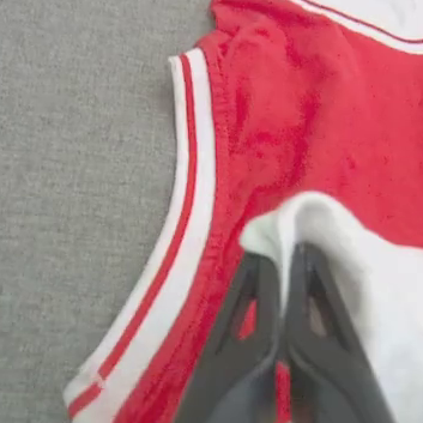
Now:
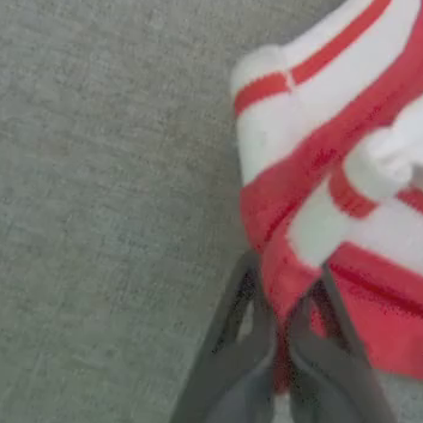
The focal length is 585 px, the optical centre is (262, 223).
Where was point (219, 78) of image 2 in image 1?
[68, 328]
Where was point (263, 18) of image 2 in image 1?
[100, 265]
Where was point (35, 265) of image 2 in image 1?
out of view
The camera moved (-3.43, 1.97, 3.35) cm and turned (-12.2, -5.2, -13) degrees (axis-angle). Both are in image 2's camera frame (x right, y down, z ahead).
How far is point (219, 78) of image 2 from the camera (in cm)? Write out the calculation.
In image 1: (68, 328)
Lens distortion: small
Corrected for the turn = (68, 328) rotated by (12.2, 5.2, 13) degrees = (122, 163)
Parallax in x = 122 − 219 = -97 px
Pixels from centre = 122 − 262 = -140 px
Depth = (focal length × move right − pixels from centre × move ahead) ÷ parallax = (585 × (-3.43) − (-140) × 3.35) ÷ (-97) = (-2006.55 − (-469)) ÷ (-97) = -1537.55 ÷ (-97) = 15.9 cm
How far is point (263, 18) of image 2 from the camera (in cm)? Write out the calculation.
In image 1: (100, 265)
Lens distortion: small
Corrected for the turn = (100, 265) rotated by (12.2, 5.2, 13) degrees = (163, 110)
Parallax in x = 163 − 263 = -100 px
Pixels from centre = 163 − 262 = -99 px
Depth = (focal length × move right − pixels from centre × move ahead) ÷ parallax = (585 × (-3.43) − (-99) × 3.35) ÷ (-100) = (-2006.55 − (-331.65)) ÷ (-100) = -1674.9 ÷ (-100) = 16.7 cm
